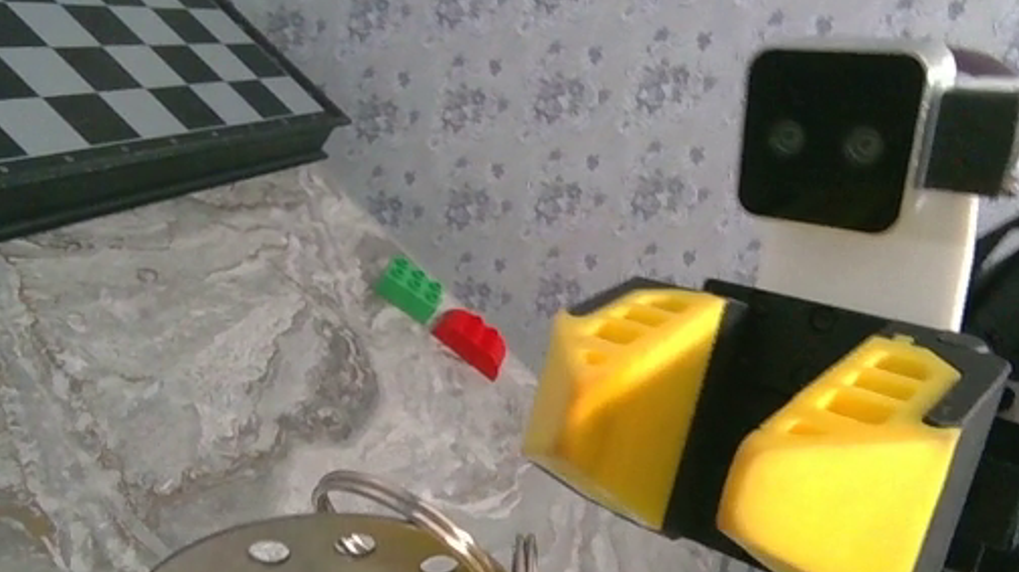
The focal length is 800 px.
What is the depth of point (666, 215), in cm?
67.3
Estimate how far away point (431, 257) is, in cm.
76.1
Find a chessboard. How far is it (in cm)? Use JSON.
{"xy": [37, 96], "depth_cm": 44.5}
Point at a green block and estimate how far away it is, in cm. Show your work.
Pixel: (409, 288)
Edge pixels: (384, 271), (438, 307)
Apparent size = sqrt((438 - 384)^2 + (307 - 271)^2) = 65 px
True size: about 4.9 cm
Distance = focal length * true size / apparent size = 800 * 4.9 / 65 = 60.3 cm
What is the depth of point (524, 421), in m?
0.63
